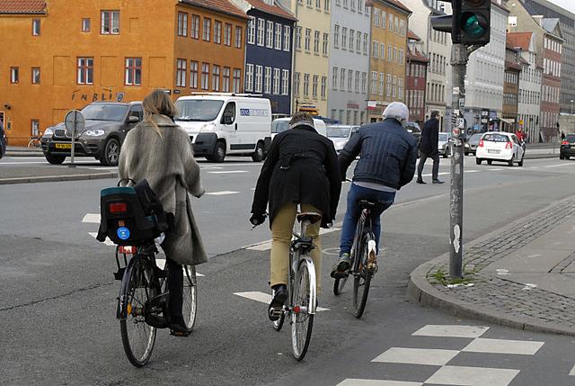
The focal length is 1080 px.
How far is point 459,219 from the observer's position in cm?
998

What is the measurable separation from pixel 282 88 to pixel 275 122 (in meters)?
32.6

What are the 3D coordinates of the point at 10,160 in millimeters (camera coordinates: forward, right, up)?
(34031, -8703, 1016)

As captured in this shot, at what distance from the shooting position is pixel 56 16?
64500 millimetres

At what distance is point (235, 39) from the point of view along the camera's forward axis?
232 ft

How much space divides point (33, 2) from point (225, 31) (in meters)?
12.0

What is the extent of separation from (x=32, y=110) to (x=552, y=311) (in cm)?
5991

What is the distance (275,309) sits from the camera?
23.6 feet

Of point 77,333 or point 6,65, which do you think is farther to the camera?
point 6,65

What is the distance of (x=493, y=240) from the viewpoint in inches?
537

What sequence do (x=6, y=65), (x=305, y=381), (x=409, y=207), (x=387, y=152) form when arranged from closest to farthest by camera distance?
(x=305, y=381)
(x=387, y=152)
(x=409, y=207)
(x=6, y=65)

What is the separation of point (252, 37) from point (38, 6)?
48.6 ft

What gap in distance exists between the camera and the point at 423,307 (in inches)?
368

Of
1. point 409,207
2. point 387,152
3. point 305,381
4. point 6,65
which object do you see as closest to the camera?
point 305,381

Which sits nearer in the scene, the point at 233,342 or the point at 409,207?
the point at 233,342

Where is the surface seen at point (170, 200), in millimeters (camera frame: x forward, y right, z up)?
(6883, -745, -46)

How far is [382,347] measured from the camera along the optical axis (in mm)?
7527

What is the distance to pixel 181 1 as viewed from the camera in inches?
2438

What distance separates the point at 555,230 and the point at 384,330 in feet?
24.9

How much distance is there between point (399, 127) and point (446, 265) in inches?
96.1

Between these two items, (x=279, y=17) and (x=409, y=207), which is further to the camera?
(x=279, y=17)

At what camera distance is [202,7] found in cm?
6512

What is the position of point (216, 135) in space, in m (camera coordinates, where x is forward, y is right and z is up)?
(37.06, -2.41, 1.97)
